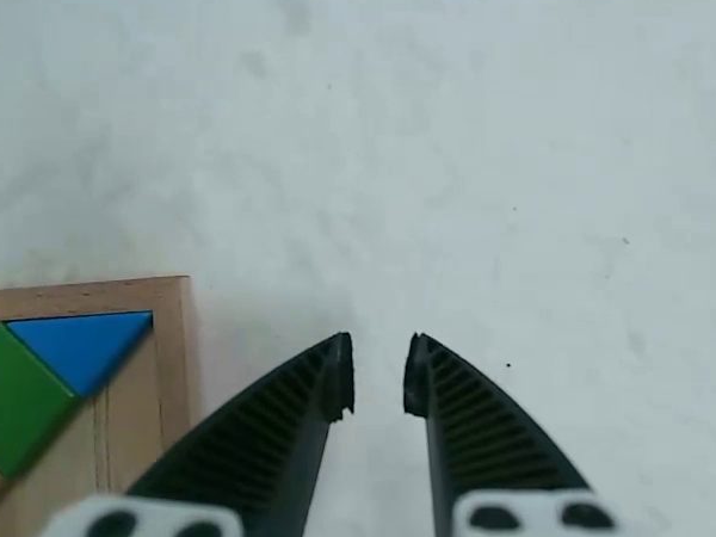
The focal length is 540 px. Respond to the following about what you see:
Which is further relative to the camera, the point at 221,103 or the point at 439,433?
the point at 221,103

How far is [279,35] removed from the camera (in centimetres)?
17.5

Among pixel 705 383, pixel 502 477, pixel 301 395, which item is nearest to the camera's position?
pixel 502 477

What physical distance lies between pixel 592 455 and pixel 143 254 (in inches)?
5.98

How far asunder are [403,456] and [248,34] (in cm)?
14.3

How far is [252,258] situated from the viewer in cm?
17.3

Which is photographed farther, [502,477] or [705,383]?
[705,383]

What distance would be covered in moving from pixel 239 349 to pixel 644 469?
0.417ft

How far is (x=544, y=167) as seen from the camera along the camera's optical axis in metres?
0.16

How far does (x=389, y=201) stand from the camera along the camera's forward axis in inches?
6.63

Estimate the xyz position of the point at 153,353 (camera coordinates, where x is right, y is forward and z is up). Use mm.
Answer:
(-63, 170, -27)

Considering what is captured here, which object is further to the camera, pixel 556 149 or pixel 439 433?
pixel 556 149

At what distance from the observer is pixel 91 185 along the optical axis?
180mm

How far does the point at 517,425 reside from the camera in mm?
97

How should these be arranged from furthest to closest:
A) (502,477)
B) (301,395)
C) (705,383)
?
(705,383) > (301,395) > (502,477)

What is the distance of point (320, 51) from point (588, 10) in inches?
3.31

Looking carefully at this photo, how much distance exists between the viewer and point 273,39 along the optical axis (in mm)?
176

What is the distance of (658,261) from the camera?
0.515ft

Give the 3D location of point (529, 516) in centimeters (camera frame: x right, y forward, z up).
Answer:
(2.4, 7.5, -3.5)

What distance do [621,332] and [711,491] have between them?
2.05 inches

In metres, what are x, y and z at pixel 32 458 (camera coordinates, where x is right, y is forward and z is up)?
(-0.102, 0.173, -0.060)

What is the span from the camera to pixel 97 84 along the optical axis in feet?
0.60

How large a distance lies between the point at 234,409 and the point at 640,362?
11.9 cm
